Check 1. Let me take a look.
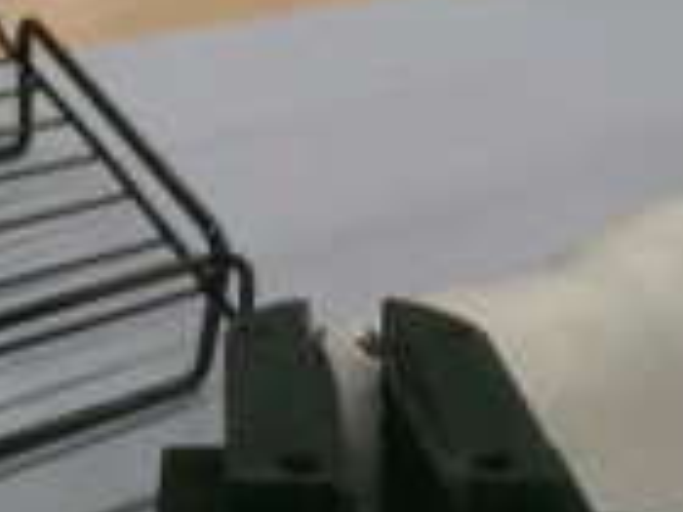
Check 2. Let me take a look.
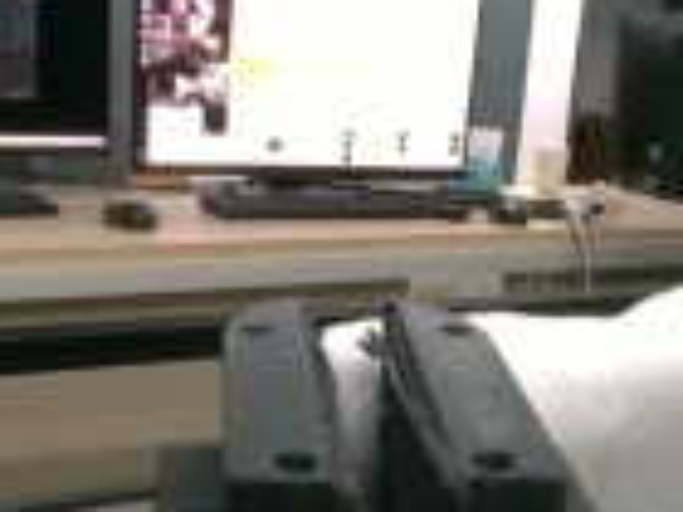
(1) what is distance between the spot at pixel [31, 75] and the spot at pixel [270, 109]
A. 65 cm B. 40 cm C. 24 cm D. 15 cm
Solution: B
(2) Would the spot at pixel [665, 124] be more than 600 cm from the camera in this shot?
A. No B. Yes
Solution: A
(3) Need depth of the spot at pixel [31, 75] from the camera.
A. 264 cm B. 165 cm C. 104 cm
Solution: B
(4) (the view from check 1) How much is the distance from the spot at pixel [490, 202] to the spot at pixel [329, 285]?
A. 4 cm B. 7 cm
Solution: B
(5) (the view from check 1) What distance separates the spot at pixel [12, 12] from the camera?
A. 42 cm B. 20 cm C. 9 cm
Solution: A
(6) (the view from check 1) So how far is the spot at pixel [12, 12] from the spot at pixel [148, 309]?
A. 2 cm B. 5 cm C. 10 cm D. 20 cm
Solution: D
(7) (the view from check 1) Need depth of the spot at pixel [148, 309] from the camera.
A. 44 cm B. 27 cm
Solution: B
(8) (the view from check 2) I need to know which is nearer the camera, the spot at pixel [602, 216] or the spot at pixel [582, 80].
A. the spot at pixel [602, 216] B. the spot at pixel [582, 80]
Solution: A
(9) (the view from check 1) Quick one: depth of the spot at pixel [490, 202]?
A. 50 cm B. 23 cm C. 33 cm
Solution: C
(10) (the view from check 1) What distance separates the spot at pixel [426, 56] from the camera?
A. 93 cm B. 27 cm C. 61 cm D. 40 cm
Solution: D
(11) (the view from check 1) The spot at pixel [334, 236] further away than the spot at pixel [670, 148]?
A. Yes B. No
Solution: B
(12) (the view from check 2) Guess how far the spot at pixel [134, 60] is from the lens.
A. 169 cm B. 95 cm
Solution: A
